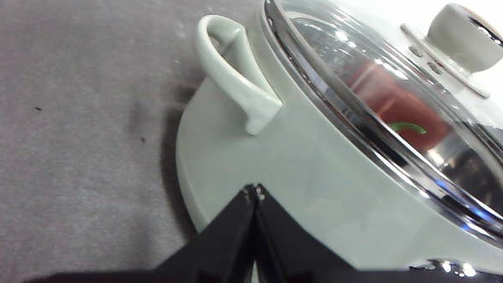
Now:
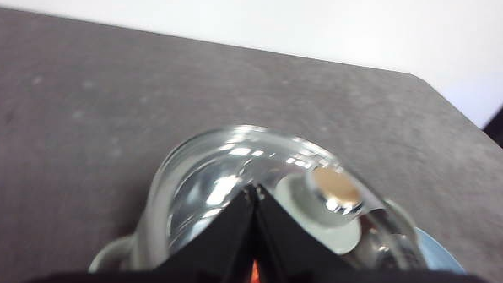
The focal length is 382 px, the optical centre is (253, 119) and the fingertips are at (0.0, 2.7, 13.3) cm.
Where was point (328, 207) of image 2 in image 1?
[485, 33]
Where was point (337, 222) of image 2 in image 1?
[488, 56]
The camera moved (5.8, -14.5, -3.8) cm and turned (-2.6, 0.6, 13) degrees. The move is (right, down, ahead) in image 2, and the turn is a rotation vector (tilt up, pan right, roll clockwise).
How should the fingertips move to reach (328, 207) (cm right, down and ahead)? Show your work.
Match in image 1: (485, 33)
Lens distortion: small
Without the rotation = (485, 33) rotated by (2.6, -0.6, -13) degrees = (455, -35)
Parallax in y = -35 − 207 = -242 px
Pixels from centre = -35 − 119 = -154 px
Depth = (focal length × move down − pixels from centre × move ahead) ÷ parallax = (382 × (-14.5) − (-154) × (-3.8)) ÷ (-242) = (-5539 − 585.2) ÷ (-242) = -6124.2 ÷ (-242) = 25.3 cm
Right of the camera = (x − centre x) × depth ÷ focal length = (328 − 253) × 25.3 ÷ 382 = 5.0 cm
Down from the camera = (y − centre y) × depth ÷ focal length = (207 − 119) × 25.3 ÷ 382 = 5.8 cm
From the fingertips = (right, down, depth) − fingertips = (5.0, 5.8, 25.3) − (0.0, 2.7, 13.3) = (5.0, 3.1, 12.0) cm
Between the fingers? no
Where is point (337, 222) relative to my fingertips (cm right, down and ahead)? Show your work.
Match in image 1: (488, 56)
Lens distortion: small
Without the rotation = (488, 56) rotated by (2.6, -0.6, -13) degrees = (463, -13)
Parallax in y = -13 − 222 = -235 px
Pixels from centre = -13 − 119 = -132 px
Depth = (focal length × move down − pixels from centre × move ahead) ÷ parallax = (382 × (-14.5) − (-132) × (-3.8)) ÷ (-235) = (-5539 − 501.6) ÷ (-235) = -6040.6 ÷ (-235) = 25.7 cm
Right of the camera = (x − centre x) × depth ÷ focal length = (337 − 253) × 25.7 ÷ 382 = 5.7 cm
Down from the camera = (y − centre y) × depth ÷ focal length = (222 − 119) × 25.7 ÷ 382 = 6.9 cm
From the fingertips = (right, down, depth) − fingertips = (5.7, 6.9, 25.7) − (0.0, 2.7, 13.3) = (5.7, 4.2, 12.4) cm
Between the fingers? no
